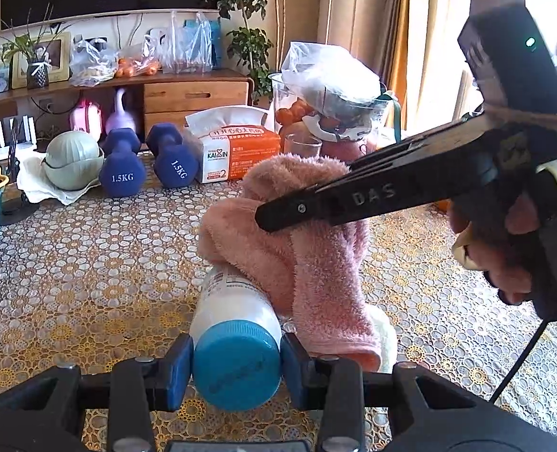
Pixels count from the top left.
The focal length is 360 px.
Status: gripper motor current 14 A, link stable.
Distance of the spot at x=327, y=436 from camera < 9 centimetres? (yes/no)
Yes.

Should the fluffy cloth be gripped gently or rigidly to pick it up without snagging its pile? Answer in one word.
Gently

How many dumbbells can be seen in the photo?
Two dumbbells

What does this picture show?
A gripper's jaws are around a blue-capped white bottle on a patterned tabletop, while a second hand-held gripper reaches over a fluffy pink cloth in a living room.

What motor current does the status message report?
The reported motor current is 14 A.

